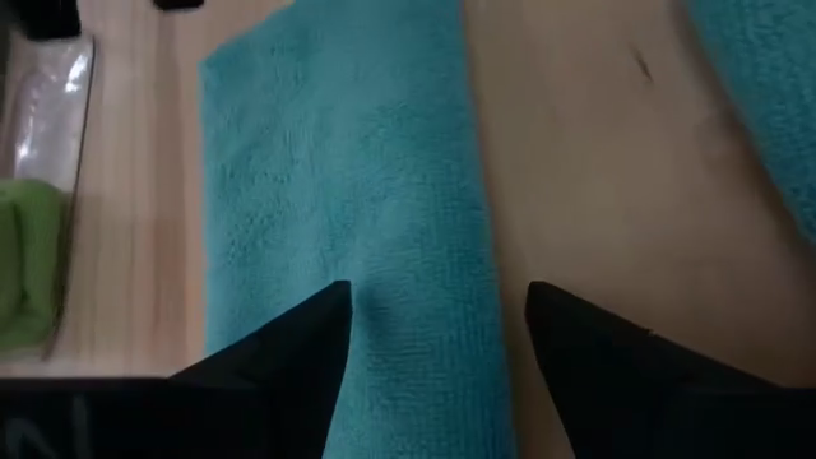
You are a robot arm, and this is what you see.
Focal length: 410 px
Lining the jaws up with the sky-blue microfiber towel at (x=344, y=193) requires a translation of 0.032 m left and 0.022 m up.
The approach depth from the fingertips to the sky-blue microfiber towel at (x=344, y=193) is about 0.034 m.
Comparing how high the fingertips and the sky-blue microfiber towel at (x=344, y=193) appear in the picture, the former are lower.
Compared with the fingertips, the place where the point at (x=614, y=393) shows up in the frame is lower.
